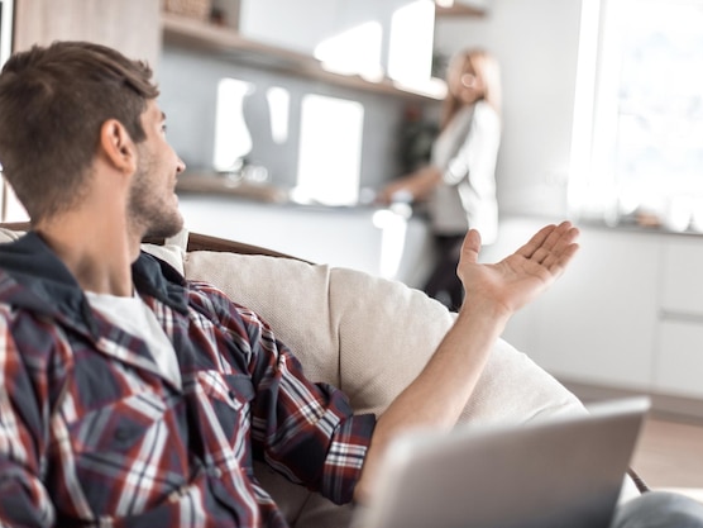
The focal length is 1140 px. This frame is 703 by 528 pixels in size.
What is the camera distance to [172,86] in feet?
16.9

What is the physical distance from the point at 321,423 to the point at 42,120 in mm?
566

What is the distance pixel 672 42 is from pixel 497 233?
1391 millimetres

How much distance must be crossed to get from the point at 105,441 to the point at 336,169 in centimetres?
500

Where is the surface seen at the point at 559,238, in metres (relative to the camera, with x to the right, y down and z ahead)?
(0.30, -0.04, 1.67)

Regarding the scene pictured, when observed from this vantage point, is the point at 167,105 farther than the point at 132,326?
Yes

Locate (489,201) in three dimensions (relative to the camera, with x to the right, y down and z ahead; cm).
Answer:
(72, -32, 592)

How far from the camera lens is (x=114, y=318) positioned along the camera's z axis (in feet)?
4.59

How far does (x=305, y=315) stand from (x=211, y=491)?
0.47 metres

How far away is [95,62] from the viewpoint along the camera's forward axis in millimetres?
1404

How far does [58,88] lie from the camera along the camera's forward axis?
1.38 meters

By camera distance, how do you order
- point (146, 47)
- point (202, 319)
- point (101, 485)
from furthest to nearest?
point (146, 47) → point (202, 319) → point (101, 485)

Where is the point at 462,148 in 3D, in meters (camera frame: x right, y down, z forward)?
(0.55, -0.57, 5.66)

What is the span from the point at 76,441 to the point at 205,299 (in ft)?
1.25

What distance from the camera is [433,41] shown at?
6.64 meters

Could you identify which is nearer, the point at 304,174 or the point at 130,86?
the point at 130,86

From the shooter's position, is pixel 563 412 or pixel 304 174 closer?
pixel 563 412

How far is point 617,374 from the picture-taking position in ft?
18.4

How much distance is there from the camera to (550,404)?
1.72 m

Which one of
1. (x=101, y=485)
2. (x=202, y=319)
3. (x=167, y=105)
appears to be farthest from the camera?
(x=167, y=105)

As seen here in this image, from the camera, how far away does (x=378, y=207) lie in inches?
220

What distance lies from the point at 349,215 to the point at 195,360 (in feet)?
12.5

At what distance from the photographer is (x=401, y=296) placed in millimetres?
1855
